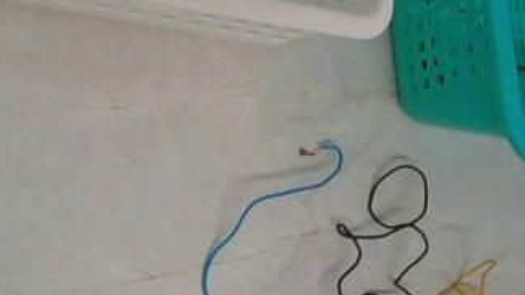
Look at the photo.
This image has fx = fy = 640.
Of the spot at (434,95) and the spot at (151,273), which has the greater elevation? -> spot at (434,95)
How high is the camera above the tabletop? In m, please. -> 0.287
